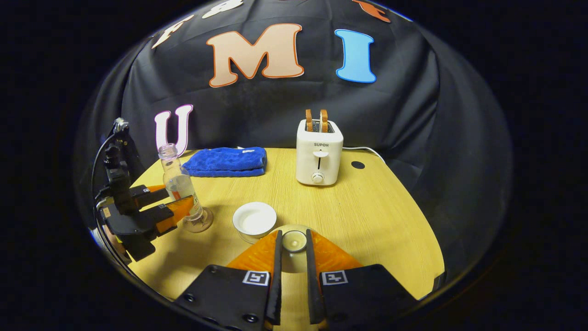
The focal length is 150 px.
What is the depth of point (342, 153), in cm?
62.8
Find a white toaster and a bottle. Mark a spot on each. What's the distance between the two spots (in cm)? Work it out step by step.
White toaster: at (319, 145), depth ≈ 35.9 cm
Bottle: at (196, 222), depth ≈ 28.6 cm
Difference across the image ≈ 37.3 cm
Depth difference = 35.9 − 28.6 = 7.3 cm
Distance = √(difference across the image² + depth difference²) = √(37.3² + 7.3²) = 38.0 cm
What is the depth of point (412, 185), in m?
0.619
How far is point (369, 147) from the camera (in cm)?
60.6
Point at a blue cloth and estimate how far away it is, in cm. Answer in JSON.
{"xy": [217, 162], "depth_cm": 52.1}
